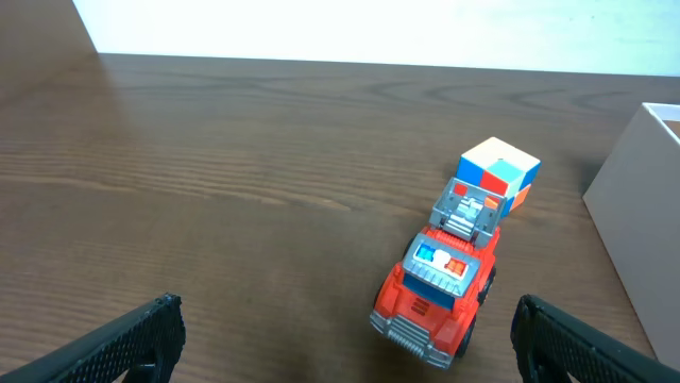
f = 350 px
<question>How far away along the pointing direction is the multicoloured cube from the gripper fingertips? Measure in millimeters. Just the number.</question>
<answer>204</answer>
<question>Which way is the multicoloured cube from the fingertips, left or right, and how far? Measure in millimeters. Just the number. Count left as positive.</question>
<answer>-132</answer>
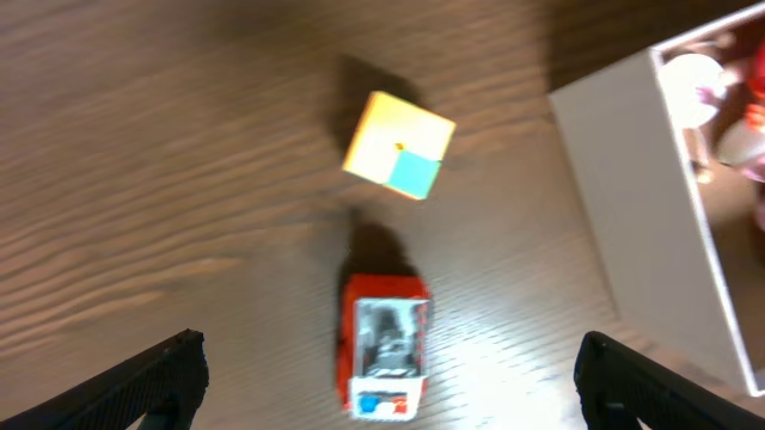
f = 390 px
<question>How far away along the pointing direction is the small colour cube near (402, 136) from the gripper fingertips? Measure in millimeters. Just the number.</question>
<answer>151</answer>
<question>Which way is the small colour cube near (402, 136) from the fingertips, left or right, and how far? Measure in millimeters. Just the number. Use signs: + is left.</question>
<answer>-10</answer>
